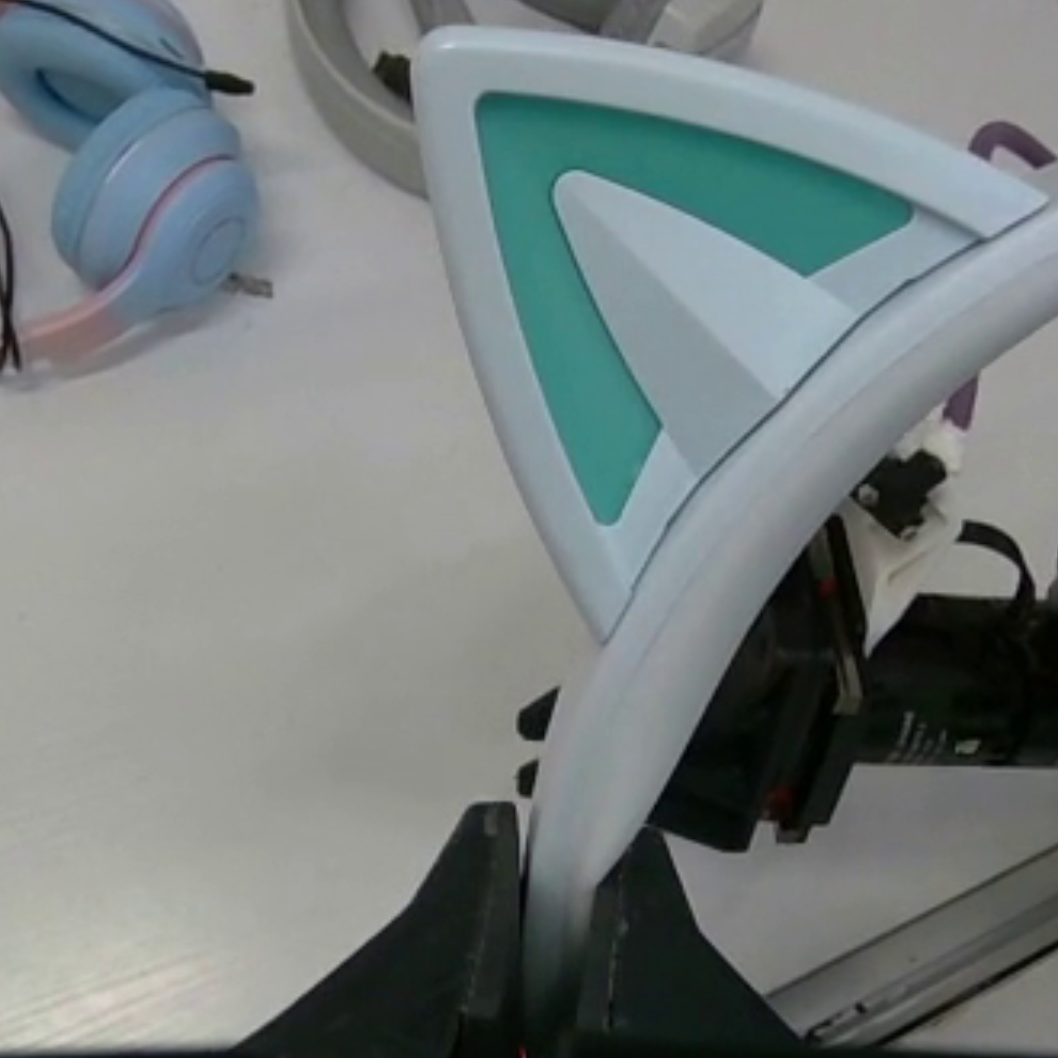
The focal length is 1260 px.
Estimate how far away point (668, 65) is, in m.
0.100
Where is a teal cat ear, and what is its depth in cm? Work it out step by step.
Pixel: (668, 226)
Opposite edges: (439, 32), (792, 387)
Apparent size = sqrt((792 - 439)**2 + (387 - 32)**2) = 501 px
True size ~ 4.0 cm
Depth = focal length * true size / apparent size = 1260 * 4.0 / 501 = 10.1 cm
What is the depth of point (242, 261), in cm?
56.9
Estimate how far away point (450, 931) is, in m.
0.102
